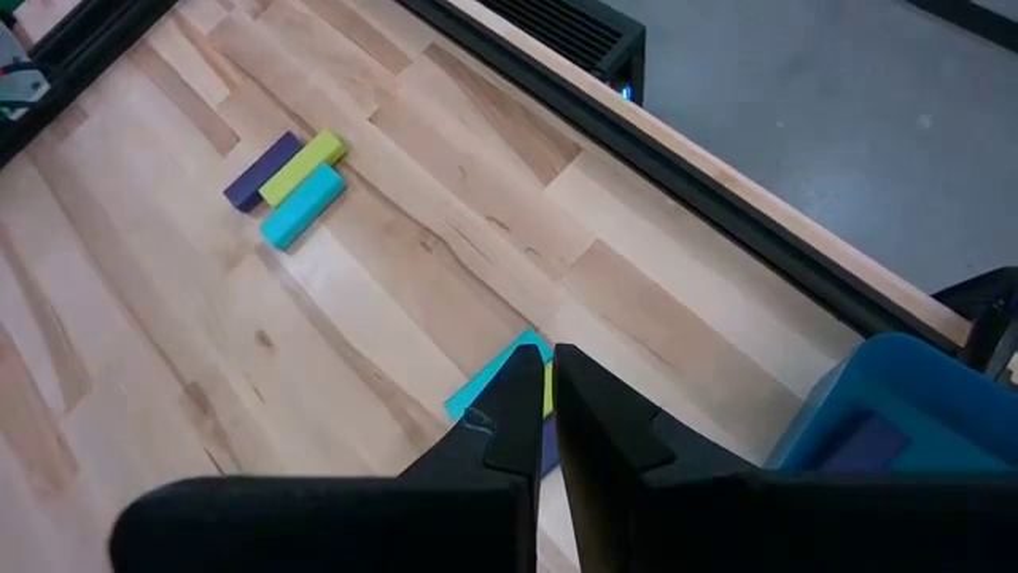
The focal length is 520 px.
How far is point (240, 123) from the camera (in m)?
0.465
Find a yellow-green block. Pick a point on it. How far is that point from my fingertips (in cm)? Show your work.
Where the fingertips would meet: pixel (556, 370), depth ≈ 10.9 cm
Yellow-green block: pixel (323, 150), depth ≈ 41.6 cm
Forward = object depth − fingertip depth = 41.6 − 10.9 = 30.7 cm
Right of the fingertips ≈ -15.8 cm
Down from the fingertips ≈ -12.4 cm
Total distance = √(forward² + right² + down²) = √(30.7² + (-15.8)² + (-12.4)²) = 36.7 cm
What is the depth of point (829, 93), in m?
1.221
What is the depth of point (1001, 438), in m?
0.257
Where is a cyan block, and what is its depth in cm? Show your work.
Position in the image: (315, 191)
Opposite edges: (269, 241), (335, 172)
Size in pixels = √((335 − 269)² + (241 − 172)²) = 95 px
Physical size ≈ 7.4 cm
Distance from the camera = focal length × physical size / size in pixels = 520 × 7.4 / 95 = 40.5 cm
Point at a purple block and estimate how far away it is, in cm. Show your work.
Position in the image: (242, 193)
Opposite edges: (234, 205), (298, 141)
Size in pixels = √((298 − 234)² + (205 − 141)²) = 91 px
Physical size ≈ 7.4 cm
Distance from the camera = focal length × physical size / size in pixels = 520 × 7.4 / 91 = 42.3 cm
